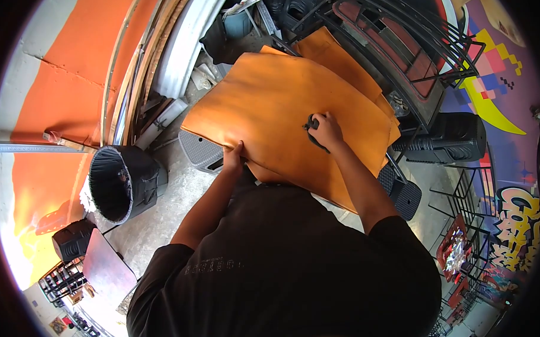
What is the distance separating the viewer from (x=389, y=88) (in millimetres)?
1510

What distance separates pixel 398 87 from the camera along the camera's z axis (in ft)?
3.130

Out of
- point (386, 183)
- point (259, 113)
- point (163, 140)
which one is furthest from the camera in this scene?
point (163, 140)

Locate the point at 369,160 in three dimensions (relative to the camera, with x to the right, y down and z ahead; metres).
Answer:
(0.429, -0.033, 0.703)

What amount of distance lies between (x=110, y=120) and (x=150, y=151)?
1.753ft

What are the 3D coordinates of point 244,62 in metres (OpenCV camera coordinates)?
(-0.120, -0.487, 0.738)

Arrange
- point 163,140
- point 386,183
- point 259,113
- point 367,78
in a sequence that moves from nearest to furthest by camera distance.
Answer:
point 259,113
point 386,183
point 367,78
point 163,140

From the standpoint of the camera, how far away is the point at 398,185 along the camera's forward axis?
1052 millimetres

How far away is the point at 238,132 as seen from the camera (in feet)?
2.151

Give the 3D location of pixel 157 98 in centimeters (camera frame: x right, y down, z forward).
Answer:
(-110.2, -67.6, 144.2)

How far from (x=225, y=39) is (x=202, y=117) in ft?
4.191

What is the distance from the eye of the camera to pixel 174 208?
1.579 m

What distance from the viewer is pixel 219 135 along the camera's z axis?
657mm

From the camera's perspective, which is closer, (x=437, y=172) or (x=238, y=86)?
(x=238, y=86)

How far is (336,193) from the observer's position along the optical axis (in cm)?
68.1

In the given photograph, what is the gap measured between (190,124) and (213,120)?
10.0cm

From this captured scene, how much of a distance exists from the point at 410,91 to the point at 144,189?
6.623 feet

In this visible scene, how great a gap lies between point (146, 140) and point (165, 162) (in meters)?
0.286

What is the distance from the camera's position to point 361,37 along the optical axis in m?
1.409

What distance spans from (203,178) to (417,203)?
177.8 cm

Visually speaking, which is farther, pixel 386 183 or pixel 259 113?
pixel 386 183

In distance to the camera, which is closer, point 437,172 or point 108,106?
point 108,106

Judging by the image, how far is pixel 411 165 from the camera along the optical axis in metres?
1.578
